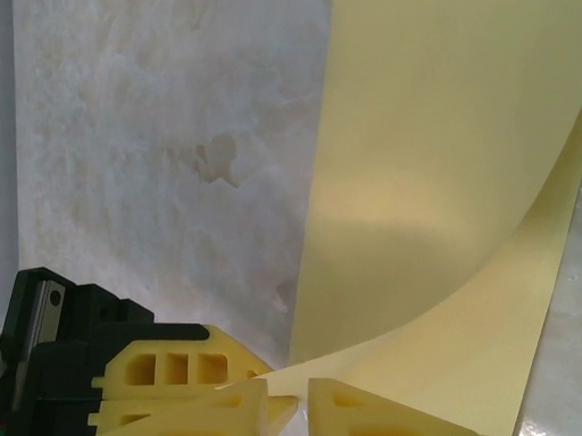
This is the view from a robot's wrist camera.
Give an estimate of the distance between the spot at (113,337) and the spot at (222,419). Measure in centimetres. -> Approx. 9.2 cm.
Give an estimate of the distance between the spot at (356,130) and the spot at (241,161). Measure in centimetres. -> Approx. 7.4 cm.
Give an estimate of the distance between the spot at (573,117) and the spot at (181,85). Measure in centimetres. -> Approx. 20.9 cm.
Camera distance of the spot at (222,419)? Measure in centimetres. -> Approx. 7.1 cm.
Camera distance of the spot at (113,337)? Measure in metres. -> Approx. 0.149 m.
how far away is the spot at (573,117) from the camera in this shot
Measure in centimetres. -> Approx. 11.7 cm.
